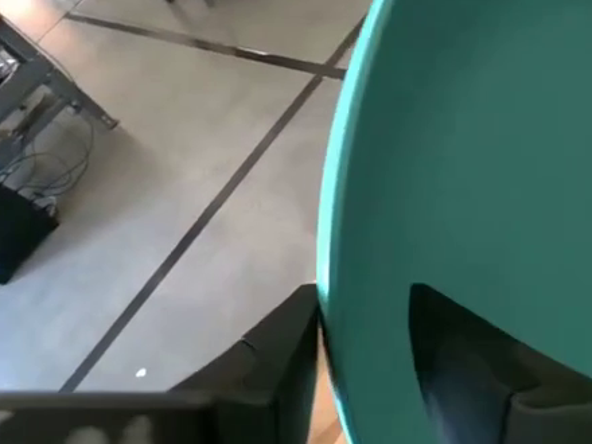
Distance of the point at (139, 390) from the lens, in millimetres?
About 1740 mm from the camera.
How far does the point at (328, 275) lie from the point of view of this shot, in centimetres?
Estimated at 10 cm.
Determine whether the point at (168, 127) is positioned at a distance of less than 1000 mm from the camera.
No
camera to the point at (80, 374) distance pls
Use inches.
76 in or so.
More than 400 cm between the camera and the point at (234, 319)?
No
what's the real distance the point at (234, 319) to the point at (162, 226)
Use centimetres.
approx 75 cm
